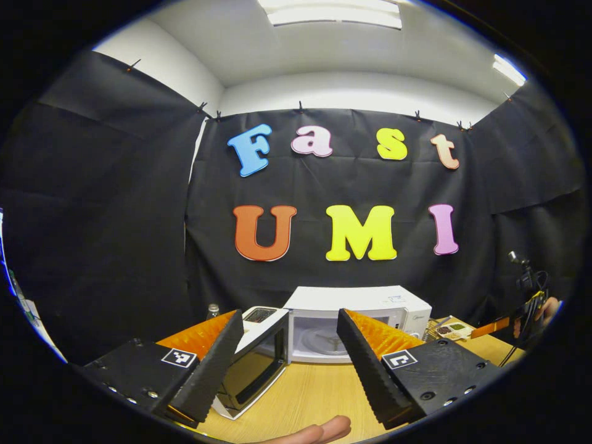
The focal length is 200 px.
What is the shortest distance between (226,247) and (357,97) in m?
1.366

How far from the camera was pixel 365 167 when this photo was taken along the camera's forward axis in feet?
3.086

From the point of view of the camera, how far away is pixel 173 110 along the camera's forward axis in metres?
0.783

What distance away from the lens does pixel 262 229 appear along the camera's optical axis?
0.918 metres

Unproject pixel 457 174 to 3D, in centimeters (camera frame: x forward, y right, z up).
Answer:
(86.9, 98.1, 33.3)

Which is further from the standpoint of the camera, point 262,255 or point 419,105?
point 419,105

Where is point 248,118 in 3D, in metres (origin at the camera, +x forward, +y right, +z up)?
(1.056, -0.300, 0.744)

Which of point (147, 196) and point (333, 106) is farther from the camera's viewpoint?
point (333, 106)

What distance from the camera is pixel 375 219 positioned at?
0.894m

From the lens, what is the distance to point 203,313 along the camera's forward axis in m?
0.843

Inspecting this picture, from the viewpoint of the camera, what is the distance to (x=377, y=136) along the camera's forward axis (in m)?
0.971

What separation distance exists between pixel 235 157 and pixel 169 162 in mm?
373

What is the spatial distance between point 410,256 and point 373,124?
88.5 centimetres

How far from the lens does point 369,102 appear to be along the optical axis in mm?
1044

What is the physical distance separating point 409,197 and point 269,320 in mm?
917

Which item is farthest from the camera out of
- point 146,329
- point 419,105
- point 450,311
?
point 419,105

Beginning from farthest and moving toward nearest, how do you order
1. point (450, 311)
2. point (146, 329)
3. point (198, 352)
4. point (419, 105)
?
point (419, 105) > point (450, 311) > point (146, 329) > point (198, 352)

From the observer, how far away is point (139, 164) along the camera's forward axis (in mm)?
649

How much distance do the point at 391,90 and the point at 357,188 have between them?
3.623 ft

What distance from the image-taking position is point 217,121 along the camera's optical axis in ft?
3.484

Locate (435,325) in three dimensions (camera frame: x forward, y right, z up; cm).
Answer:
(50.8, 53.3, -44.3)

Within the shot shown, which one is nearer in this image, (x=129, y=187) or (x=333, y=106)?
(x=129, y=187)

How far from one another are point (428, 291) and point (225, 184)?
4.065 feet
